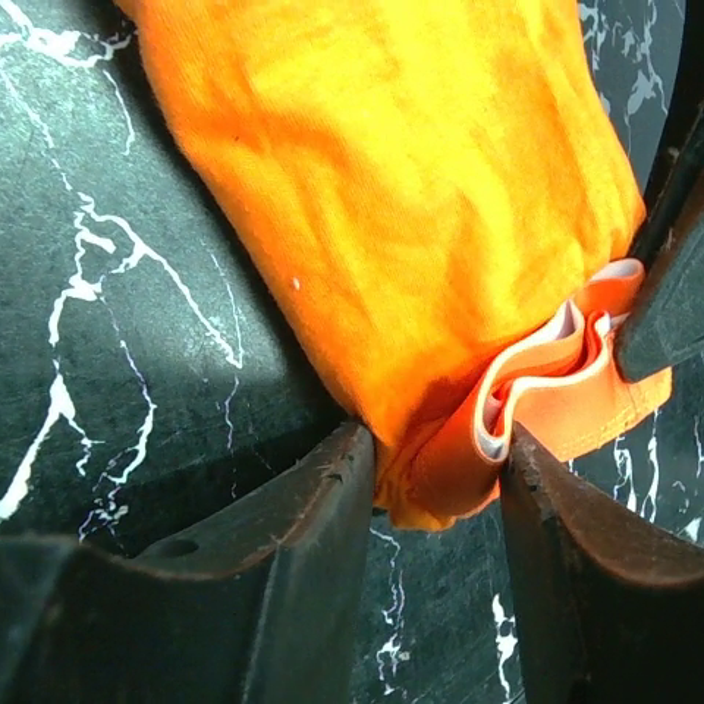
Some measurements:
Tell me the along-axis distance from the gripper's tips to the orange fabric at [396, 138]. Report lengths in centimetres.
2.4
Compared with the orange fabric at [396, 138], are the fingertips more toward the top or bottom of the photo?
Bottom
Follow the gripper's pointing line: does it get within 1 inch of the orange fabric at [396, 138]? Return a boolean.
False
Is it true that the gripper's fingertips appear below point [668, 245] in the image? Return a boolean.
True
